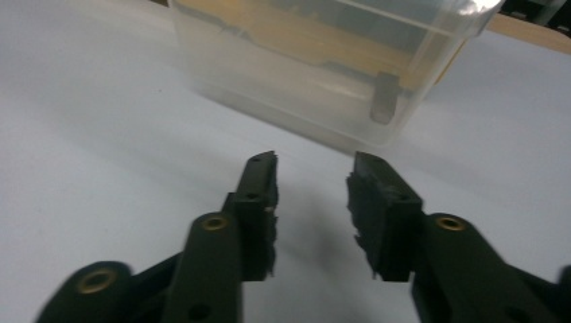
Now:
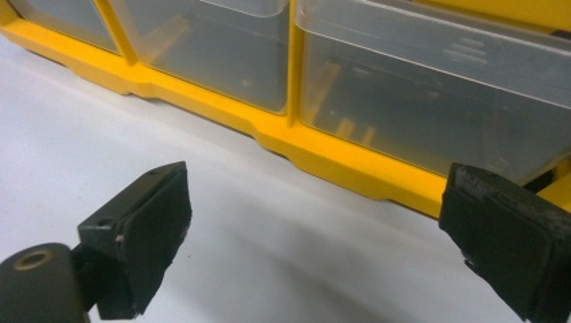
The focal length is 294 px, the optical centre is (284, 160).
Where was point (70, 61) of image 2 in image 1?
out of view
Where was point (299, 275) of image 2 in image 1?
[253, 105]
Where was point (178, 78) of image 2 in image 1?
out of view
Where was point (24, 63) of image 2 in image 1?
out of view
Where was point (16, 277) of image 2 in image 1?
on the gripper
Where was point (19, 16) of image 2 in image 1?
out of view
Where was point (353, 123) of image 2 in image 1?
out of view
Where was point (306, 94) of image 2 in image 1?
out of view
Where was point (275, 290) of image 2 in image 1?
[232, 112]
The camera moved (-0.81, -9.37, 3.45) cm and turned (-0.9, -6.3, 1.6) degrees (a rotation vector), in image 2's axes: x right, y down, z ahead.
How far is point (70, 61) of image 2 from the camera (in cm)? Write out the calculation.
Match in image 1: out of view, so can't triangulate
Estimated depth ≈ 21.0 cm
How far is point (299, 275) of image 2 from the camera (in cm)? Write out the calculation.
Match in image 1: (253, 105)
Lens distortion: small
Without the rotation = (253, 105) rotated by (0.9, 6.3, -1.6) degrees = (284, 101)
Disparity in y = 101 - 275 = -174 px
Pixels from centre = 101 - 160 = -59 px
Depth = (focal length * move down - pixels from centre * move ahead) / disparity = (294 * (-9.37) - (-59) * 3.45) / (-174) = (-2754.78 - (-203.55)) / (-174) = -2551.23 / (-174) = 14.7 cm
